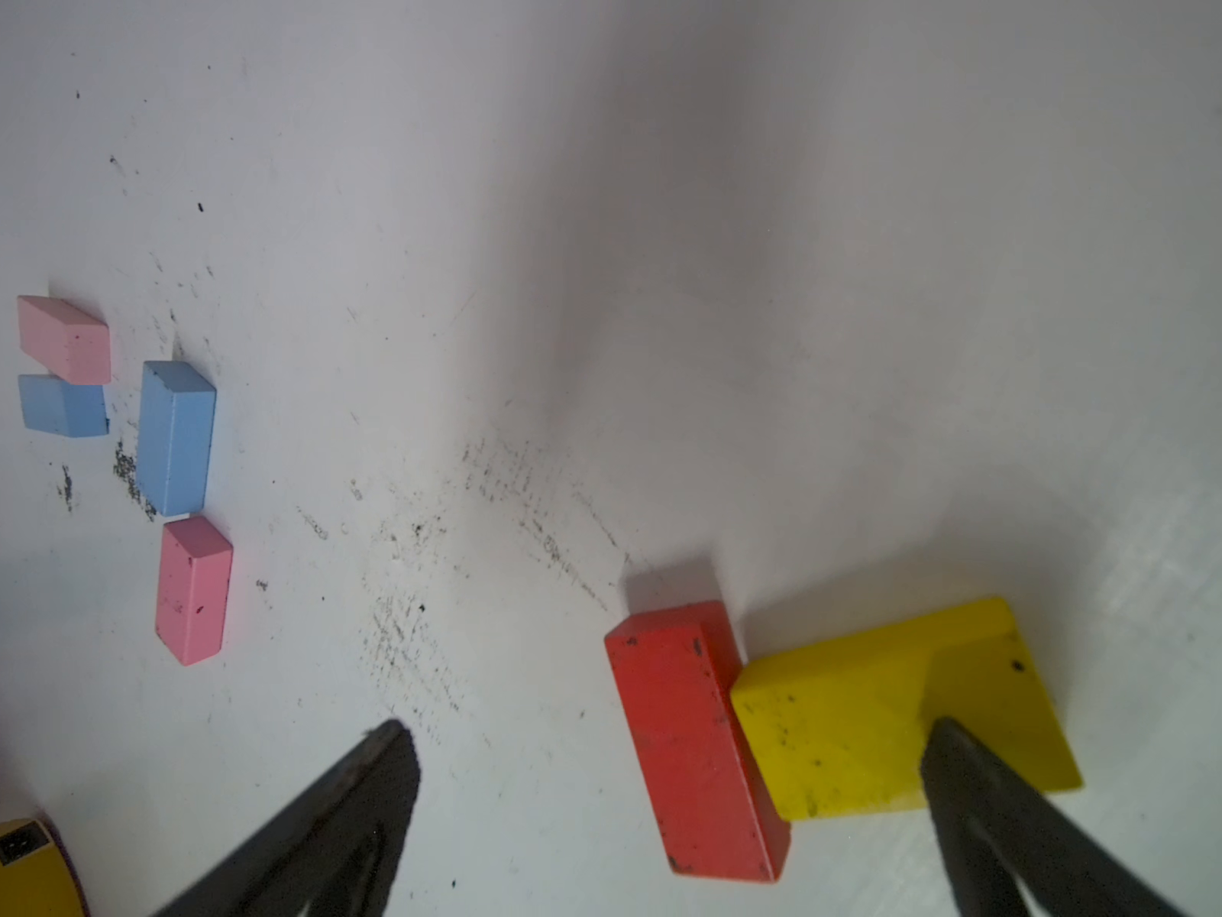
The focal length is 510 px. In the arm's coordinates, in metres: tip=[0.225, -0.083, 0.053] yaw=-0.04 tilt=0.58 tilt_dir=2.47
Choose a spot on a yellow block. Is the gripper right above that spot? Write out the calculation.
Yellow block: pixel (838, 704)
Spot straight below the gripper: (732, 667)
Gap right in the picture ~ 0.024 m
Gap up in the picture ~ 0.000 m
Picture right, in the arm's axes = (cos(yaw), sin(yaw)) = (cos(-0.04), sin(-0.04)) = (0.999, -0.040)
Picture up, in the arm's axes = (-sin(yaw), cos(yaw)) = (0.040, 0.999)
Move = gap right * picture right + gap up * picture up = 0.024 * (0.999, -0.040) + 0.000 * (0.040, 0.999) = (0.024, -0.001) m
New position = tip + move = (0.225, -0.083) + (0.024, -0.001) = (0.249, -0.084) m
Distance to move = sqrt(0.024**2 + (-0.001)**2) = 0.024 m
Lined up (within 0.02 m)? 0.024 >= 0.02, so no
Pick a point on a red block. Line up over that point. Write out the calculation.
Red block: pixel (670, 651)
Spot straight below the gripper: (732, 667)
Gap right in the picture ~ -0.015 m
Gap up in the picture ~ 0.002 m
Picture right, in the arm's axes = (cos(yaw), sin(yaw)) = (cos(-0.04), sin(-0.04)) = (0.999, -0.040)
Picture up, in the arm's axes = (-sin(yaw), cos(yaw)) = (0.040, 0.999)
Move = gap right * picture right + gap up * picture up = -0.015 * (0.999, -0.040) + 0.002 * (0.040, 0.999) = (-0.015, 0.003) m
New position = tip + move = (0.225, -0.083) + (-0.015, 0.003) = (0.210, -0.080) m
Distance to move = sqrt((-0.015)**2 + 0.003**2) = 0.015 m
Lined up to begin with (within 0.02 m)? 0.015 < 0.02, so yes
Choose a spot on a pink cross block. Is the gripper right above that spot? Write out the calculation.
Pink cross block: pixel (196, 555)
Spot straight below the gripper: (732, 667)
Gap right in the picture ~ -0.249 m
Gap up in the picture ~ -0.010 m (as if seen from straight overhead; perspective puts the point's pixel above the landing spot)
Picture right, in the arm's axes = (cos(yaw), sin(yaw)) = (cos(-0.04), sin(-0.04)) = (0.999, -0.040)
Picture up, in the arm's axes = (-sin(yaw), cos(yaw)) = (0.040, 0.999)
Move = gap right * picture right + gap up * picture up = -0.249 * (0.999, -0.040) + (-0.010) * (0.040, 0.999) = (-0.249, 0.000) m
New position = tip + move = (0.225, -0.083) + (-0.249, 0.000) = (-0.024, -0.083) m
Distance to move = sqrt((-0.249)**2 + 0.000**2) = 0.249 m
Lined up (within 0.02 m)? 0.249 >= 0.02, so no
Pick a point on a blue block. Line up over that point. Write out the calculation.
Blue block: pixel (176, 412)
Spot straight below the gripper: (732, 667)
Gap right in the picture ~ -0.247 m
Gap up in the picture ~ 0.050 m
Picture right, in the arm's axes = (cos(yaw), sin(yaw)) = (cos(-0.04), sin(-0.04)) = (0.999, -0.040)
Picture up, in the arm's axes = (-sin(yaw), cos(yaw)) = (0.040, 0.999)
Move = gap right * picture right + gap up * picture up = -0.247 * (0.999, -0.040) + 0.050 * (0.040, 0.999) = (-0.245, 0.060) m
New position = tip + move = (0.225, -0.083) + (-0.245, 0.060) = (-0.020, -0.023) m
Distance to move = sqrt((-0.245)**2 + 0.060**2) = 0.252 m
Lined up to begin with (within 0.02 m)? 0.252 >= 0.02, so no
